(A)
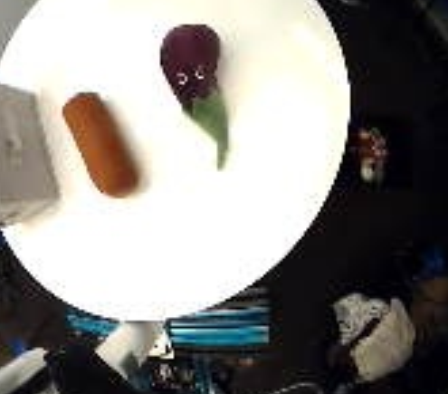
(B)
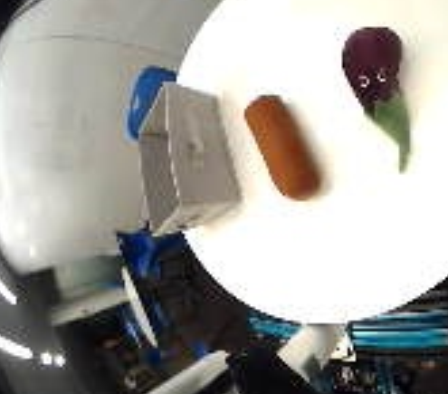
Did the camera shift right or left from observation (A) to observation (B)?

left

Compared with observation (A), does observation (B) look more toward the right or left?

left

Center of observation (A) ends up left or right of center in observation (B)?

right

